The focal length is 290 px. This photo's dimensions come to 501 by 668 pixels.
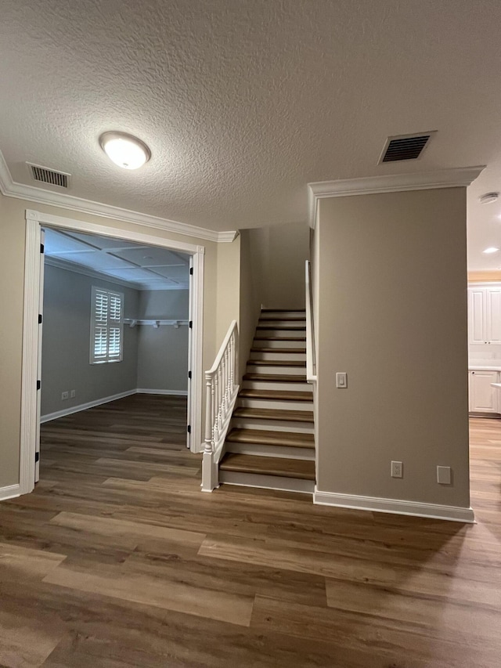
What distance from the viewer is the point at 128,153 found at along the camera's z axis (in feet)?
6.26

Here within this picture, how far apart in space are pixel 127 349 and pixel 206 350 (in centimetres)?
424

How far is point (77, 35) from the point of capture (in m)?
1.23

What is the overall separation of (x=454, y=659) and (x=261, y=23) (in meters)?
2.73

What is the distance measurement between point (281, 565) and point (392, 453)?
1.18 meters

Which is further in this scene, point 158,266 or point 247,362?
point 158,266

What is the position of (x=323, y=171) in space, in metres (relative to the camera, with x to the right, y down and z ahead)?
(0.55, -1.23, 2.22)

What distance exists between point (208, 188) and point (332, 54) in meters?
1.40

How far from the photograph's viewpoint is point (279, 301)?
596cm

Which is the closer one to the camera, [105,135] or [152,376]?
[105,135]

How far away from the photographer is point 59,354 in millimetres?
5090

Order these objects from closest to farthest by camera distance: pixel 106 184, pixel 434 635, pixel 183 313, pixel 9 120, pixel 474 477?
pixel 434 635 < pixel 9 120 < pixel 106 184 < pixel 474 477 < pixel 183 313

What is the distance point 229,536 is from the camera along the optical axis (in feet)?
6.53

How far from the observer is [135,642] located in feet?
4.22

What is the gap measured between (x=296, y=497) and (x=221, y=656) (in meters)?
1.37

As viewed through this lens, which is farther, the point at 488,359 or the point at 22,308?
the point at 488,359

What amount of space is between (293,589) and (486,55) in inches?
107

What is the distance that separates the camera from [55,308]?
5016 mm

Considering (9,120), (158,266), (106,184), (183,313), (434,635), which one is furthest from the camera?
(183,313)

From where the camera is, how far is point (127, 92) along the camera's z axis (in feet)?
4.94

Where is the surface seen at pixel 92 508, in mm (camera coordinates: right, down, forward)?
(-1253, 1386, 2334)

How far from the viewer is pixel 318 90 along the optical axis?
1.48m

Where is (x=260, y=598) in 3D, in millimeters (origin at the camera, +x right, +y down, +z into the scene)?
(50, 1363, 1514)
